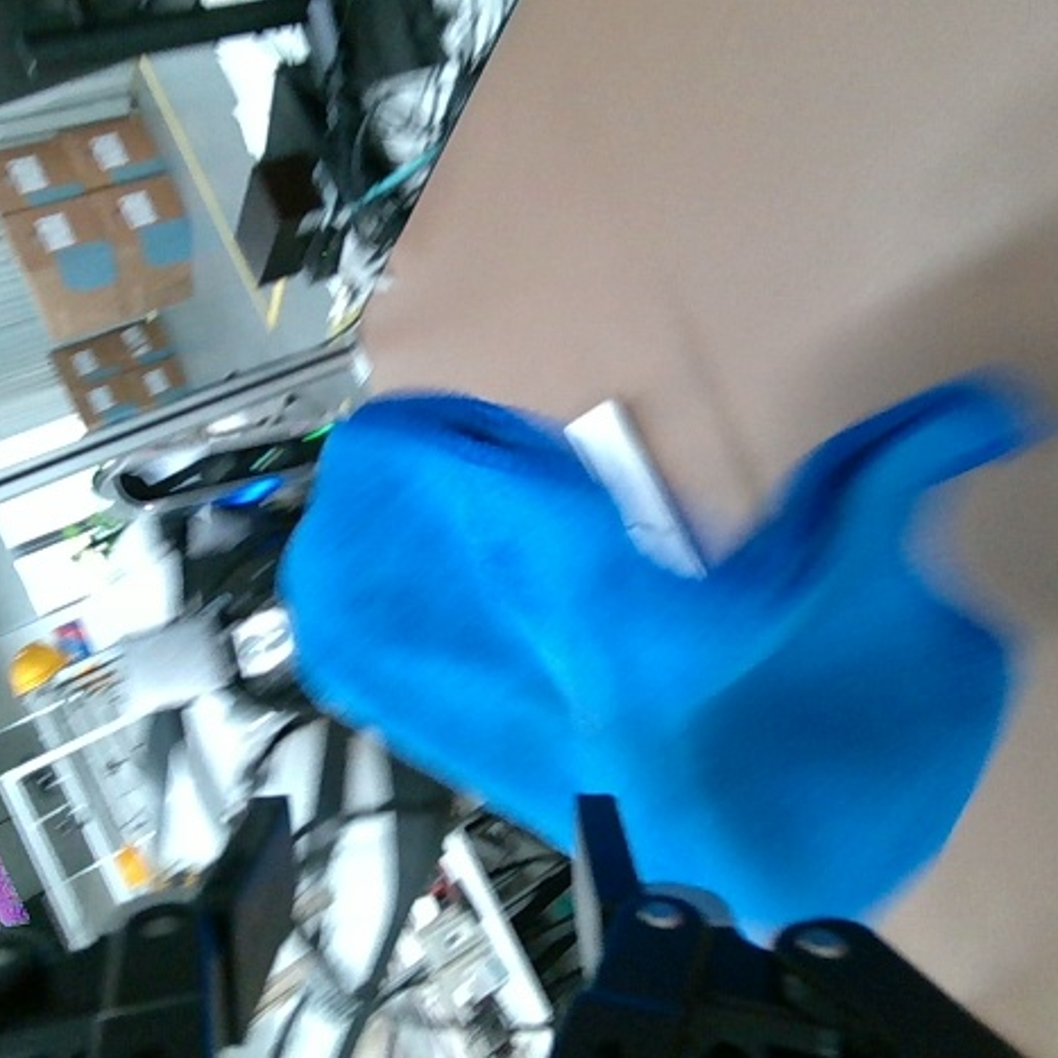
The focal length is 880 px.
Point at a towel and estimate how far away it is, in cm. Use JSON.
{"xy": [787, 717], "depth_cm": 23.0}
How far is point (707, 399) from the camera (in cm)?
70.7
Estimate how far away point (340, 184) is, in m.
1.07
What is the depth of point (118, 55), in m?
0.97
